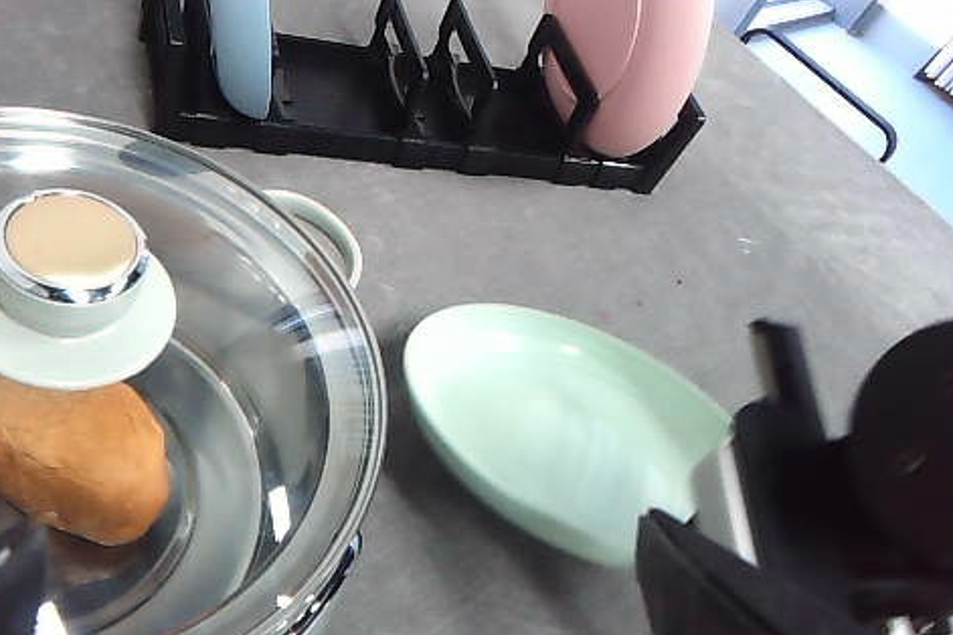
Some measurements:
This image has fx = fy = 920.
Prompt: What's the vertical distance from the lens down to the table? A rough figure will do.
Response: around 16 inches

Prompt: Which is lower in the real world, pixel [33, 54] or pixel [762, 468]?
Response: pixel [33, 54]

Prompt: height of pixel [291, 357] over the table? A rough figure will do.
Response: around 4 inches

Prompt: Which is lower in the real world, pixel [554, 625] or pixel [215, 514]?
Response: pixel [554, 625]

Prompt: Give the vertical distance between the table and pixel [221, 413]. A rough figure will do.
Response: around 2 inches

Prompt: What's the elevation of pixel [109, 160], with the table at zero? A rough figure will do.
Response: around 5 inches

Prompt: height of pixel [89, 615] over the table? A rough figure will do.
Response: around 1 inch

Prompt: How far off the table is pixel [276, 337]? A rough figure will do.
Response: around 4 inches

